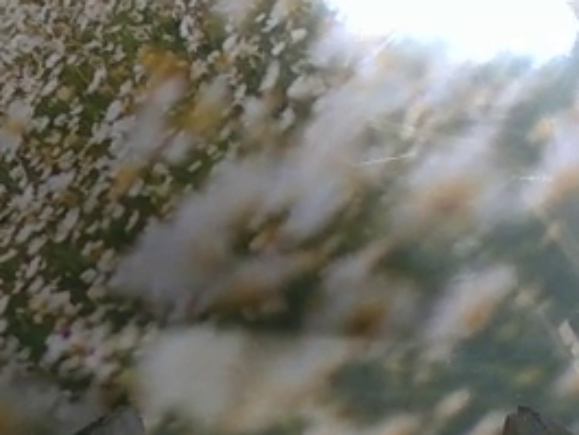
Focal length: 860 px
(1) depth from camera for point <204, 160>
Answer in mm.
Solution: 125
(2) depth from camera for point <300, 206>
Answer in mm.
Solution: 134
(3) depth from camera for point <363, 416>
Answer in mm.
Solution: 168
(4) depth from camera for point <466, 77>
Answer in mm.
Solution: 130
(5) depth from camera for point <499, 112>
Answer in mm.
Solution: 135
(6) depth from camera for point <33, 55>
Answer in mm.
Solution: 110
